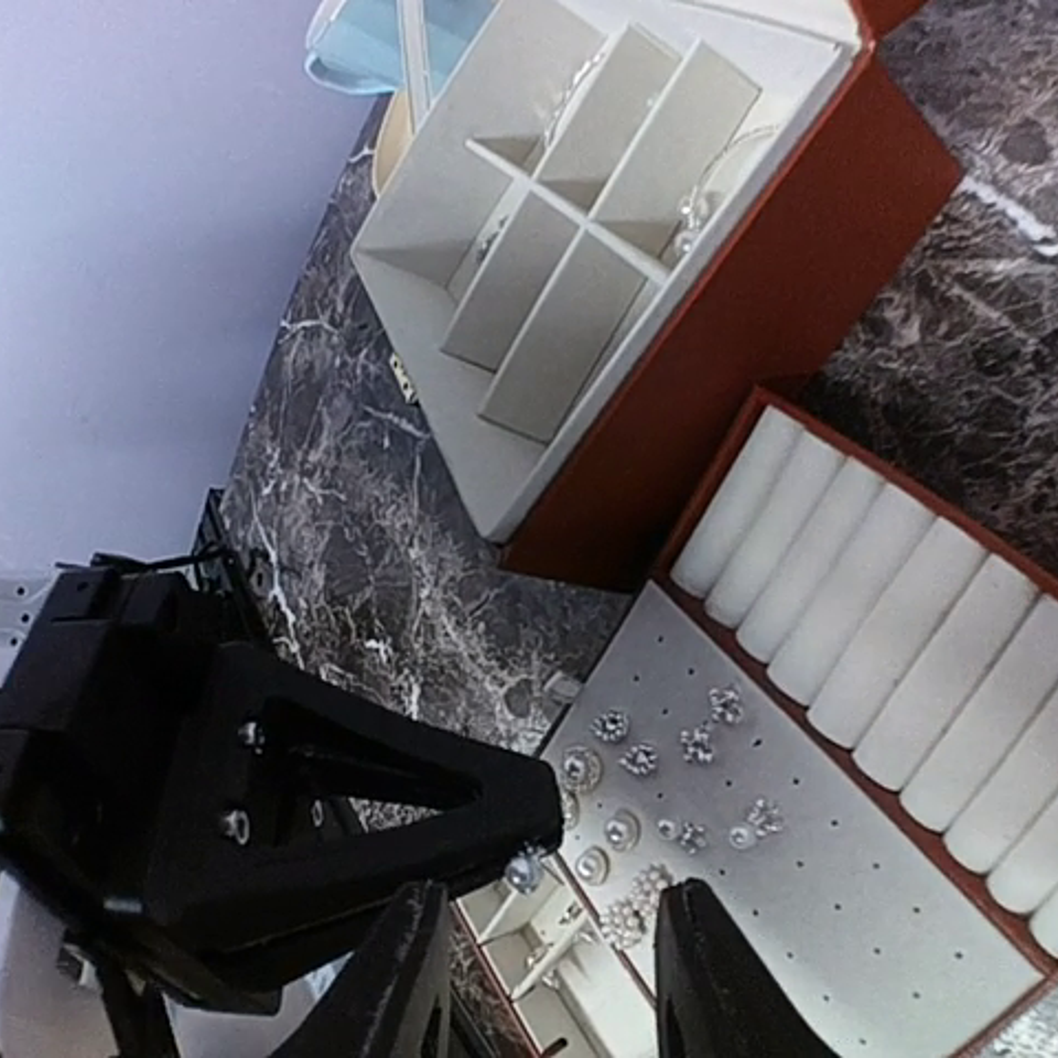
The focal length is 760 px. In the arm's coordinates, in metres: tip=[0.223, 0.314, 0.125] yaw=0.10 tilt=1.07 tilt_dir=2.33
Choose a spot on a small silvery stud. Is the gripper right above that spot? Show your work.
Small silvery stud: at (611, 726)
Spot straight below the gripper: (856, 844)
Error right in the image: about -0.075 m
Error up in the image: about 0.034 m
Image right, in the arm's axes = (cos(yaw), sin(yaw)) = (cos(0.10), sin(0.10)) = (0.995, 0.100)
Image up, in the arm's axes = (-sin(yaw), cos(yaw)) = (-0.100, 0.995)
Move = error right * image right + error up * image up = -0.075 * (0.995, 0.100) + 0.034 * (-0.100, 0.995) = (-0.078, 0.026) m
Target = tip + move = (0.223, 0.314) + (-0.078, 0.026) = (0.145, 0.340) m
Length of the move = sqrt((-0.078)^2 + 0.026^2) = 0.082 m
Lined up (within 0.02 m)? 0.082 >= 0.02, so no
